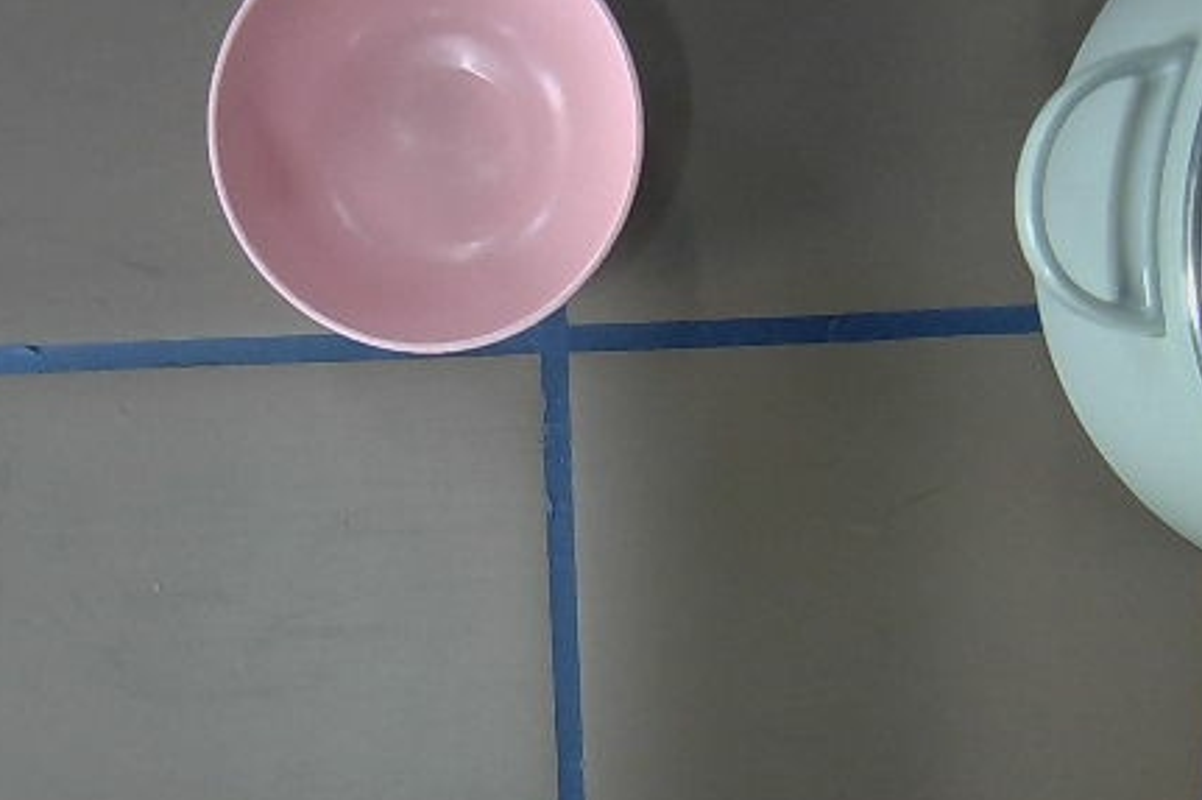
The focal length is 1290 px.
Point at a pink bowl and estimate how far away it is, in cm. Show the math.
Pixel: (428, 98)
Edges: (210, 128), (640, 128)
Span in pixels = 640 − 210 = 430 px
True span ≈ 13.2 cm
Depth = focal length × true span / span in pixels = 1290 × 13.2 / 430 = 39.6 cm
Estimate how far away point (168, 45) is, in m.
0.448
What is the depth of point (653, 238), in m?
0.451
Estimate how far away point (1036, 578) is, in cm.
46.5
